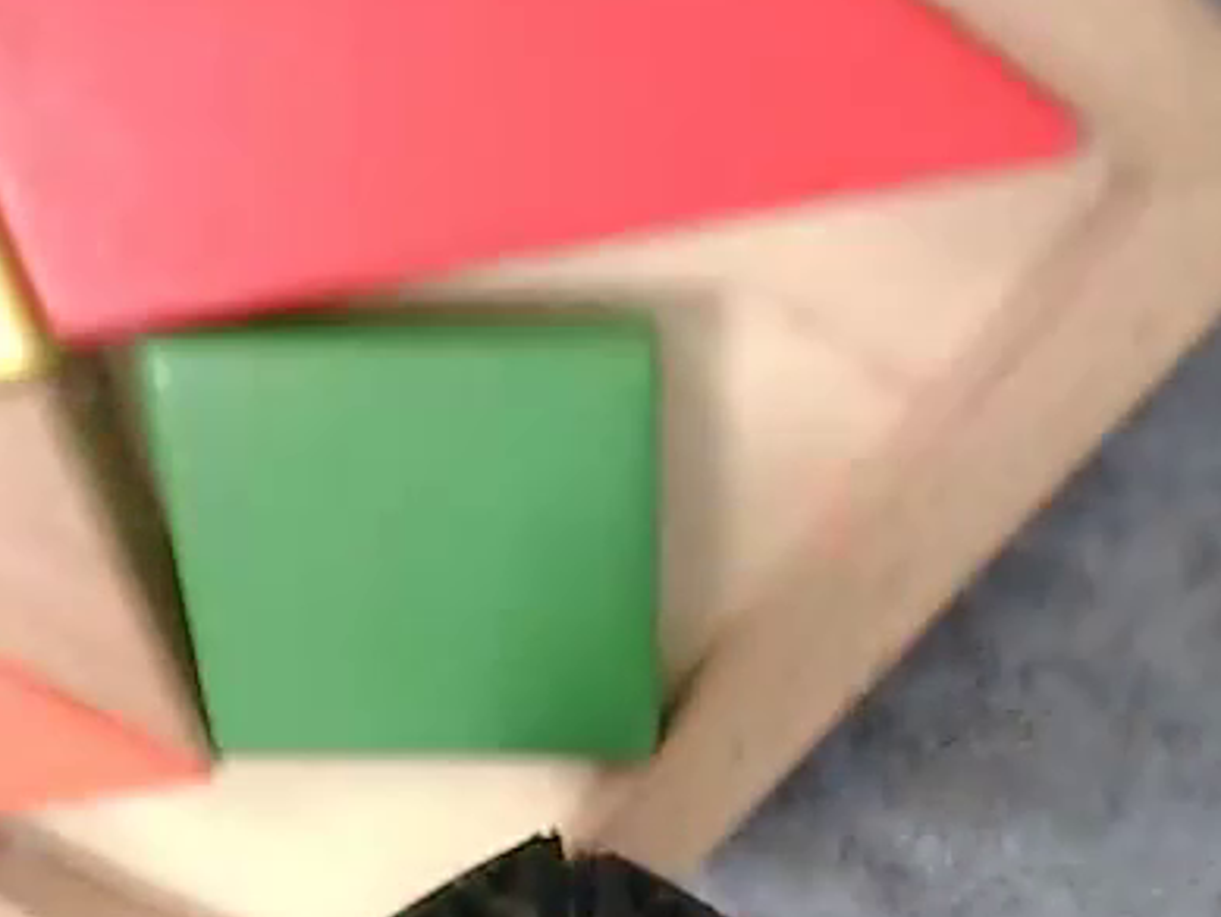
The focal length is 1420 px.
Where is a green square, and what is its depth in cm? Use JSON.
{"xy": [415, 500], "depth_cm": 10.7}
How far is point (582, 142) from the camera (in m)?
0.093
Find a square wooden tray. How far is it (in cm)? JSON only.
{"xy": [896, 362], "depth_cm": 10.7}
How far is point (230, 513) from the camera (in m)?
0.107
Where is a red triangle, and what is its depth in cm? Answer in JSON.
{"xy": [233, 108], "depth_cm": 9.2}
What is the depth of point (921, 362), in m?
0.106
